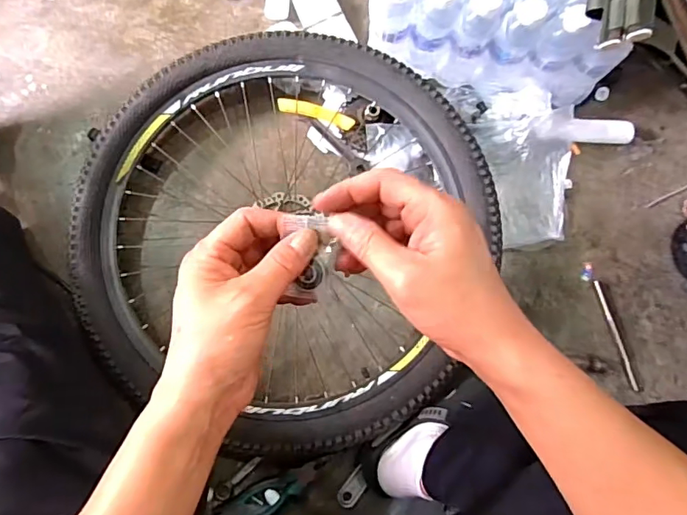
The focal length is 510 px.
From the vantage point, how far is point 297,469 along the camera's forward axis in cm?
76.2

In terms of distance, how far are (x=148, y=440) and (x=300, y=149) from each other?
25.72 inches

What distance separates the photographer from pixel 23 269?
708 millimetres

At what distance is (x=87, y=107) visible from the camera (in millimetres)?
862

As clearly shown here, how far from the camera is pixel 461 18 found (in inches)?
29.62

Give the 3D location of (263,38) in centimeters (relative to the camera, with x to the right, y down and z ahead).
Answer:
(-12.9, -35.2, 81.1)

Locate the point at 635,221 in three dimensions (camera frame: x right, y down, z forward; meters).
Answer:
(0.485, -0.061, 0.899)

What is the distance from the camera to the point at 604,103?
93.2 cm

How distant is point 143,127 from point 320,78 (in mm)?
298

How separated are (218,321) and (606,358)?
75.8 cm

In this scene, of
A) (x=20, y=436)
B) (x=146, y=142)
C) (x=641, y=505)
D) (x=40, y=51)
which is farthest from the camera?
(x=40, y=51)

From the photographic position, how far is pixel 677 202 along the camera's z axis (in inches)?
35.42

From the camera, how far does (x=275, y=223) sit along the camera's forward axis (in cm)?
33.7

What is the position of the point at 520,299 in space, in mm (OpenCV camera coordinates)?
(289, 68, 869)

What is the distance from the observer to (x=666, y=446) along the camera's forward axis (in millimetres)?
301

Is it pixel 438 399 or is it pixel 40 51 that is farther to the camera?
pixel 40 51

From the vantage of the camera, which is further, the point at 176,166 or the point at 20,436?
the point at 176,166

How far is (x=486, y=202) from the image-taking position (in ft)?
2.597

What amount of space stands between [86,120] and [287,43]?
37.8 cm

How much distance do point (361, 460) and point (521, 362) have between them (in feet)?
1.776

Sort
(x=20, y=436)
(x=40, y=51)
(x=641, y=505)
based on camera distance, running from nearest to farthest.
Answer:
(x=641, y=505), (x=20, y=436), (x=40, y=51)

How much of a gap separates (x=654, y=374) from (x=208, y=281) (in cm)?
81.4
